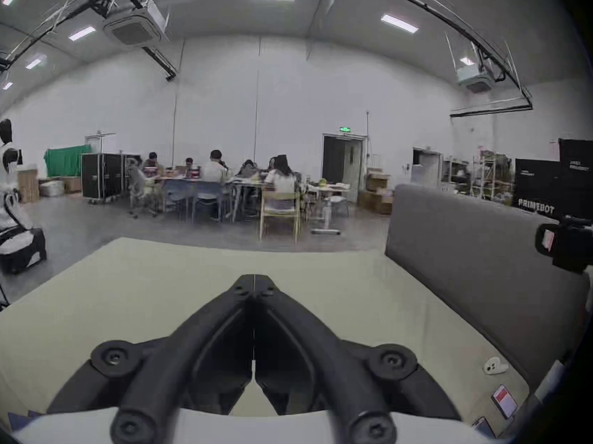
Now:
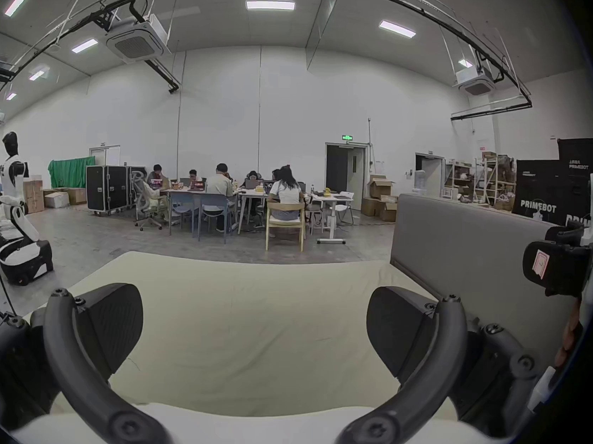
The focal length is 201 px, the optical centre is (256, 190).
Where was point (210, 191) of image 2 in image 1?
[205, 178]
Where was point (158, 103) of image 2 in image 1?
[155, 91]
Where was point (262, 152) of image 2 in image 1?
[259, 143]
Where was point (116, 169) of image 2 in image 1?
[111, 156]
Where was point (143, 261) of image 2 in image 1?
[134, 247]
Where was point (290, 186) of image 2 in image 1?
[286, 175]
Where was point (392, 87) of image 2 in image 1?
[392, 81]
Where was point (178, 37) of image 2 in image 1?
[176, 25]
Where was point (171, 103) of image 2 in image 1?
[168, 91]
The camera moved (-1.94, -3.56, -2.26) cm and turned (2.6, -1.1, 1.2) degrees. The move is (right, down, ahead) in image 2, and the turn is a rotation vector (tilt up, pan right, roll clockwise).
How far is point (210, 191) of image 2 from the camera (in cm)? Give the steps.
Same point in image 1: (205, 178)
Lens distortion: small
Without the rotation = (205, 178) rotated by (-2.6, 1.1, -1.2) degrees = (209, 188)
Parallax in y = 188 - 191 = -3 px, too small to triangulate
Estimated depth: about 311.6 cm
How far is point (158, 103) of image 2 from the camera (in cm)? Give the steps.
Same point in image 1: (155, 91)
Lens distortion: too large to triangulate
Estimated depth: about 587.1 cm
